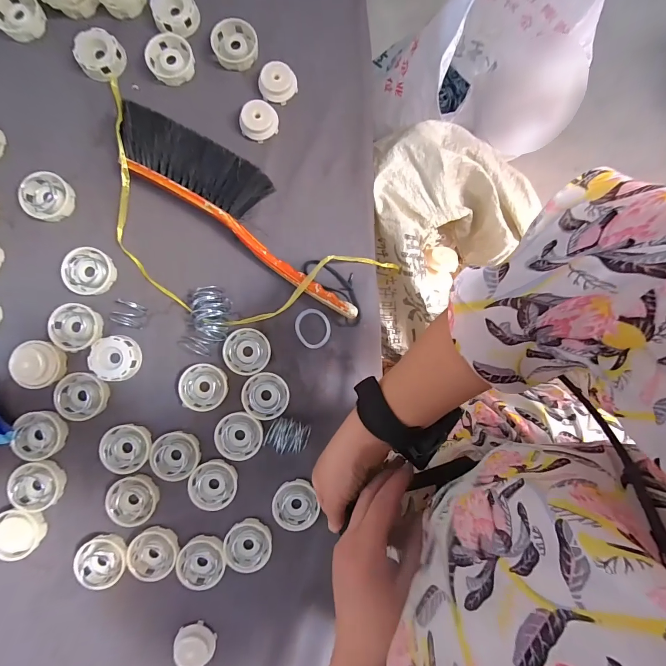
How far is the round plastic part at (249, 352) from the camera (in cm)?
47.0
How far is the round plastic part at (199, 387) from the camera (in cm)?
46.6
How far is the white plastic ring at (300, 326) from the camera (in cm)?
47.7
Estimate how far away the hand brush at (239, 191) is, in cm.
46.1
